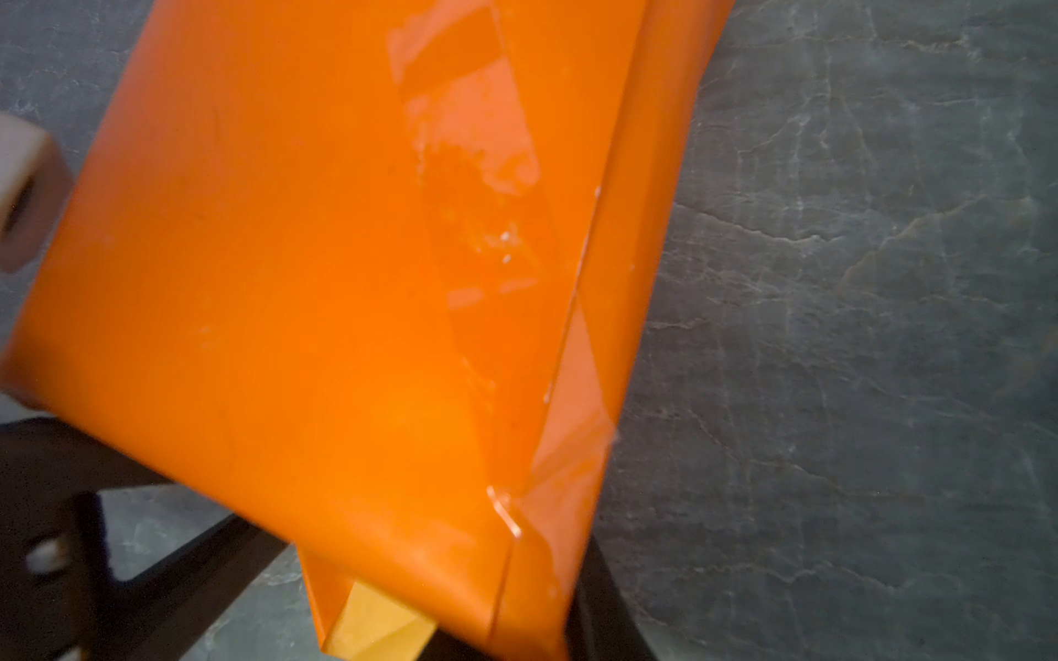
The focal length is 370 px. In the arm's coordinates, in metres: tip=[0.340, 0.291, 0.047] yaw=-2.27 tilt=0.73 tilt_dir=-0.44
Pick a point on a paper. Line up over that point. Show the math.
Paper: pixel (516, 601)
Spot straight below the gripper: (553, 500)
Gap right in the image ≈ 0.006 m (measured parallel to the ground, though from here the point appears left of the landing spot)
Gap up in the image ≈ 0.000 m
Image right, in the arm's axes = (cos(yaw), sin(yaw)) = (cos(-2.27), sin(-2.27)) = (-0.644, -0.765)
Image up, in the arm's axes = (-sin(yaw), cos(yaw)) = (0.765, -0.644)
Move = gap right * image right + gap up * image up = 0.006 * (-0.644, -0.765) + 0.000 * (0.765, -0.644) = (-0.004, -0.005) m
Goal = tip + move = (0.340, 0.291) + (-0.004, -0.005) = (0.336, 0.286) m
Distance to move = sqrt((-0.004)^2 + (-0.005)^2) = 0.006 m
Lined up to begin with (within 0.02 m)? 0.006 < 0.02, so yes
